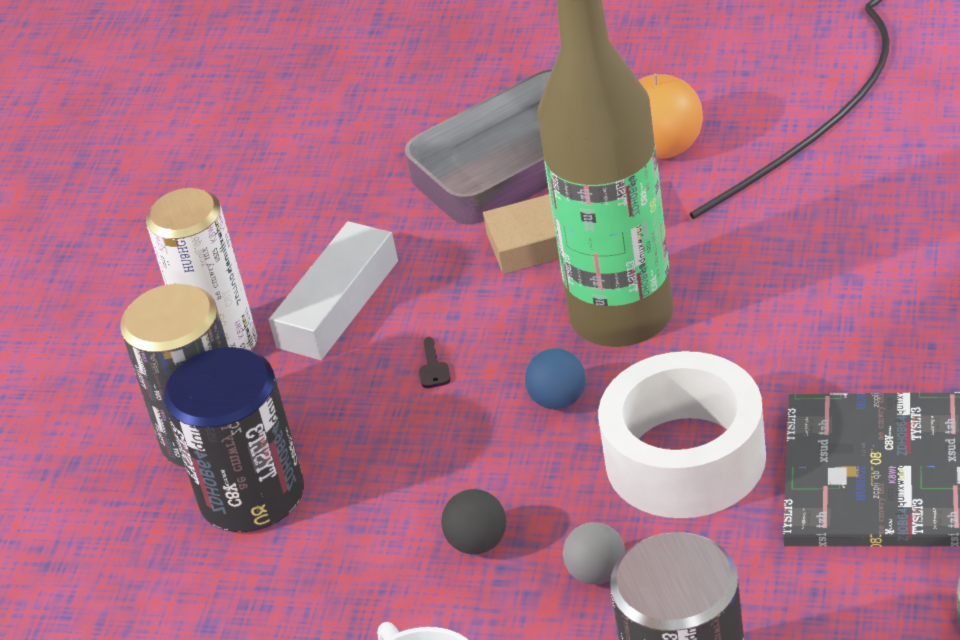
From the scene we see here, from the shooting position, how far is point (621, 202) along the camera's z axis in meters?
1.55

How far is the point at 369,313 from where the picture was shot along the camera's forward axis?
1.71 metres

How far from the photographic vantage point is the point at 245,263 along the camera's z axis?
176.8cm

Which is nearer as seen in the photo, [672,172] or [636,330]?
[636,330]

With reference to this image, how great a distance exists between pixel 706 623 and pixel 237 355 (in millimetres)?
390

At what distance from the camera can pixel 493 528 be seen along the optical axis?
149.2cm

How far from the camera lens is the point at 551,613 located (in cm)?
147.1

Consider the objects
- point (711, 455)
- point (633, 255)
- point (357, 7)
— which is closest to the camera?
point (711, 455)

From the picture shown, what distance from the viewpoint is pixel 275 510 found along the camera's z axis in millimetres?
1550

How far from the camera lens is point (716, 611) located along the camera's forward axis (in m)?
1.31

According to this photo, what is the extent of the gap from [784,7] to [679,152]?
217 millimetres

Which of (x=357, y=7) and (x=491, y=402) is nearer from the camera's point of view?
(x=491, y=402)

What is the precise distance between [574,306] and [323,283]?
0.624 ft

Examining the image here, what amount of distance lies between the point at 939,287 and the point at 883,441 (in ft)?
0.55

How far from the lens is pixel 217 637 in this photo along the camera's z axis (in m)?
1.50

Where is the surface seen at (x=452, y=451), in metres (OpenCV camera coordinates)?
(-0.019, 0.091, 1.589)

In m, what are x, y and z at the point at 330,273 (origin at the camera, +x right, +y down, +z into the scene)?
(-0.110, -0.034, 1.699)

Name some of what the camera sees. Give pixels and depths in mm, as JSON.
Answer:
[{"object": "ball", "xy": [592, 552], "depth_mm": 1457}]
